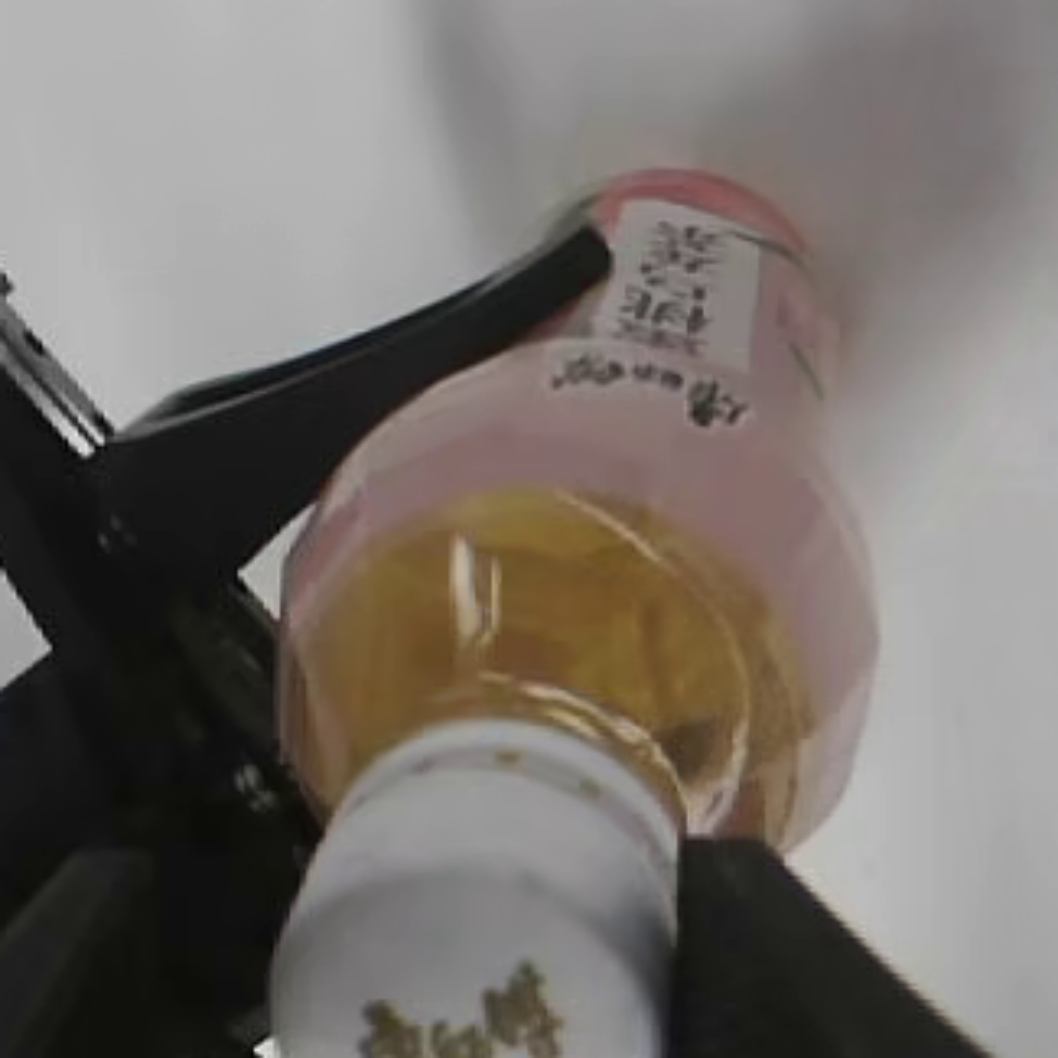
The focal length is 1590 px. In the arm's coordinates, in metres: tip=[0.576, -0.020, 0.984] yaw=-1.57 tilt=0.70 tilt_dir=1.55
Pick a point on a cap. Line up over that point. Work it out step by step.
Cap: at (470, 971)
Going straight down, the gripper lands at: (415, 963)
Gap right in the picture ~ 0.009 m
Gap up in the picture ~ 0.005 m
Picture right, in the arm's axes = (cos(yaw), sin(yaw)) = (cos(-1.57), sin(-1.57)) = (0.001, -1.000)
Picture up, in the arm's axes = (-sin(yaw), cos(yaw)) = (1.000, 0.001)
Move = gap right * picture right + gap up * picture up = 0.009 * (0.001, -1.000) + 0.005 * (1.000, 0.001) = (0.005, -0.009) m
New position = tip + move = (0.576, -0.020) + (0.005, -0.009) = (0.581, -0.029) m
Distance to move = sqrt(0.005**2 + (-0.009)**2) = 0.010 m
Lined up before moving (within 0.02 m)? 0.010 < 0.02, so yes
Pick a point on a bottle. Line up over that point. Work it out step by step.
Bottle: at (587, 636)
Going straight down, the gripper lands at: (415, 963)
Gap right in the picture ~ -0.006 m (measured parallel to the ground, though from here the point appears right of the landing spot)
Gap up in the picture ~ 0.015 m
Picture right, in the arm's axes = (cos(yaw), sin(yaw)) = (cos(-1.57), sin(-1.57)) = (0.001, -1.000)
Picture up, in the arm's axes = (-sin(yaw), cos(yaw)) = (1.000, 0.001)
Move = gap right * picture right + gap up * picture up = -0.006 * (0.001, -1.000) + 0.015 * (1.000, 0.001) = (0.015, 0.006) m
New position = tip + move = (0.576, -0.020) + (0.015, 0.006) = (0.591, -0.014) m
Distance to move = sqrt(0.015**2 + 0.006**2) = 0.016 m
Lined up before moving (within 0.02 m)? 0.016 < 0.02, so yes
